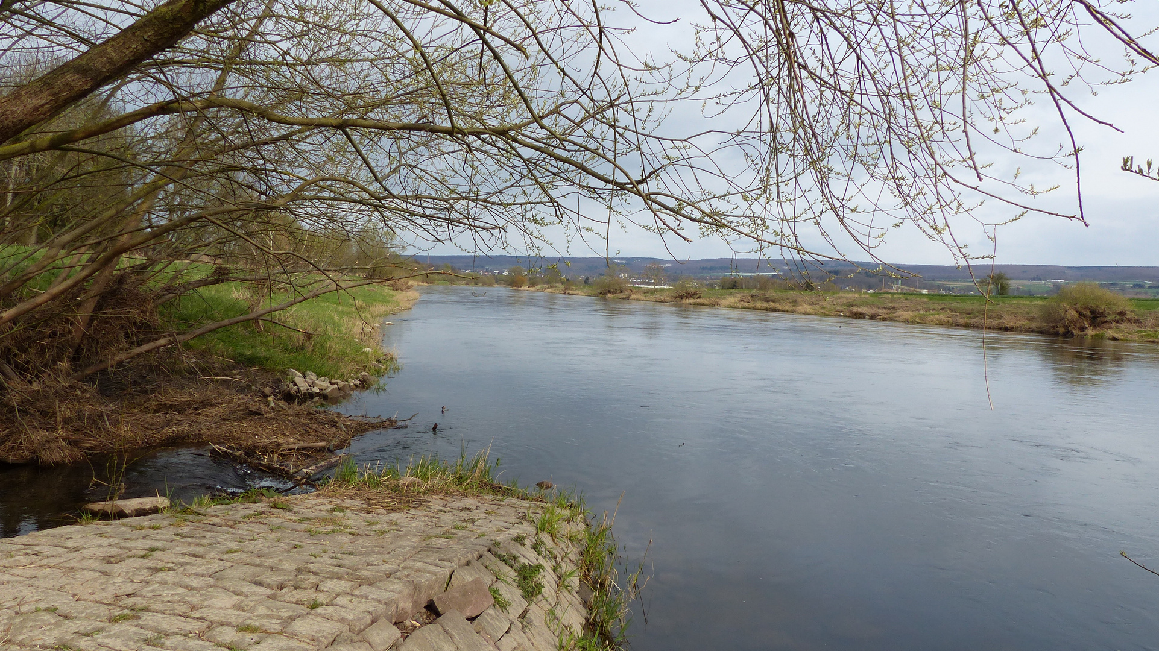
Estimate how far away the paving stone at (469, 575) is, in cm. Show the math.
Edge pixels: (450, 582), (496, 578)
Actual span ≈ 30.6 cm
Span in the image = √((496 - 450)² + (582 - 578)²) = 46 px
Focal length ≈ 700 px
Distance from the camera = focal length · actual span / span in the image = 700 · 30.6 / 46 = 465.7 cm
